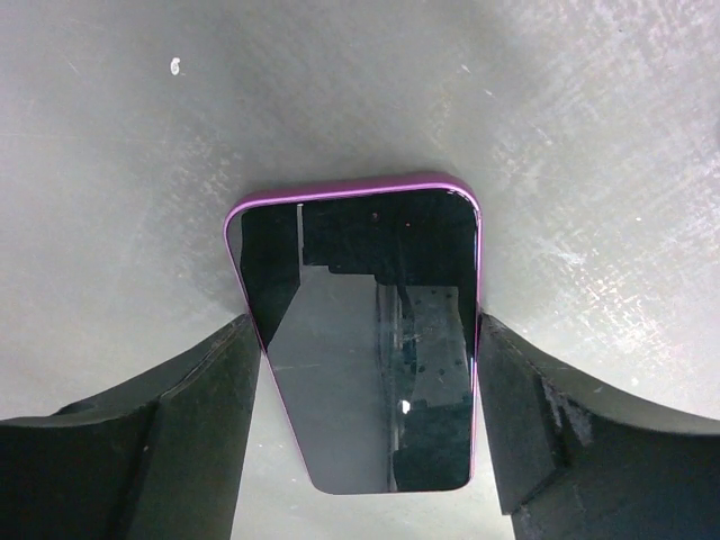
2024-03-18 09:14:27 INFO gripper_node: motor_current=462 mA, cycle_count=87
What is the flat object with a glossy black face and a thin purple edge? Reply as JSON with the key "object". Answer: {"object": "phone"}
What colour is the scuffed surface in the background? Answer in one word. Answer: Grey
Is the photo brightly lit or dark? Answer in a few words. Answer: Brightly lit
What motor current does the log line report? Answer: 462 mA
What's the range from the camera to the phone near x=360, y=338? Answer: 14.3 centimeters
